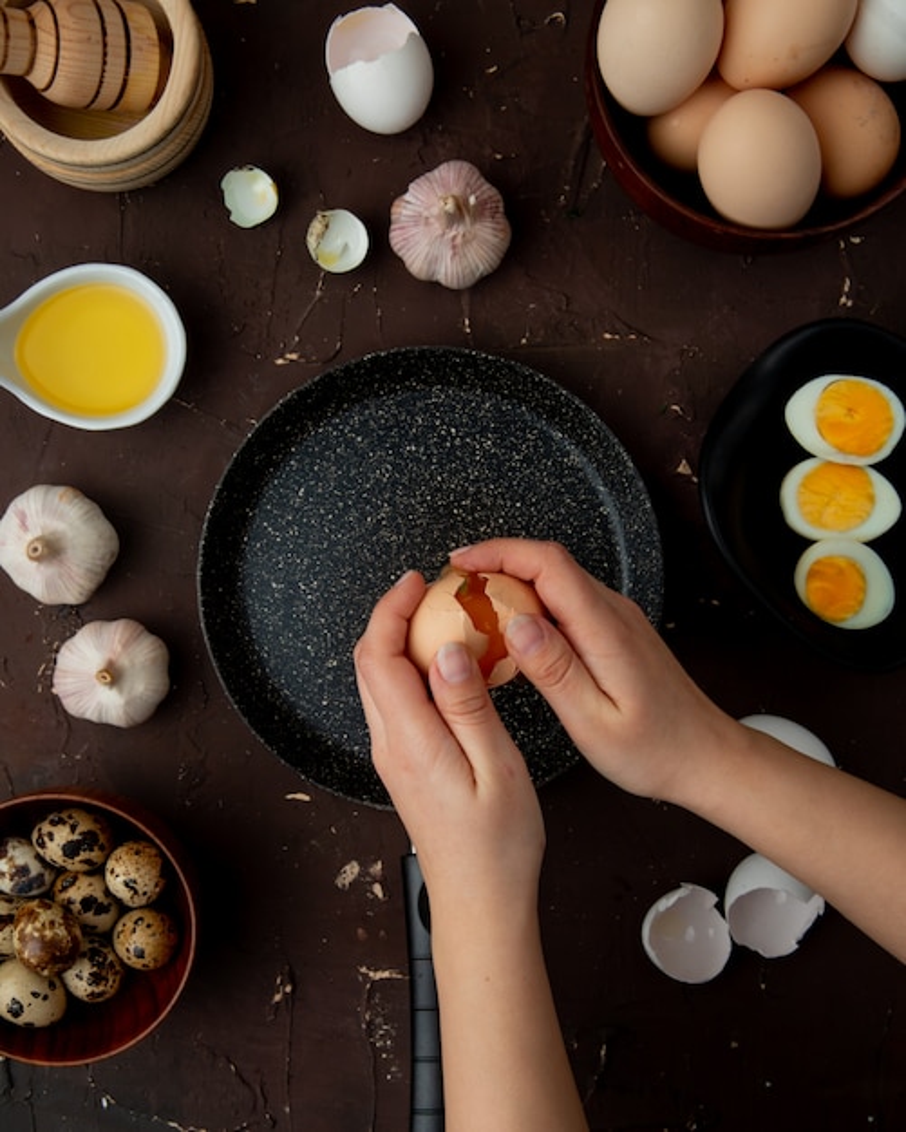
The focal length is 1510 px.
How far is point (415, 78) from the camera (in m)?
0.69
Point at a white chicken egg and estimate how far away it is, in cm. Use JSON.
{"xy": [838, 499], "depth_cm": 69.4}
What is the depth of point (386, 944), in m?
0.72
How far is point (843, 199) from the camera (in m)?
0.67
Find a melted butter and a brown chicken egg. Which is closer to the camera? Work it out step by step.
Melted butter: pixel (93, 349), depth ≈ 71.1 cm
Brown chicken egg: pixel (471, 619), depth ≈ 59.3 cm
Comparison: 59.3 < 71.1
Closer: brown chicken egg
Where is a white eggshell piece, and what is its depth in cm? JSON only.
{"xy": [769, 906], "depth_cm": 69.6}
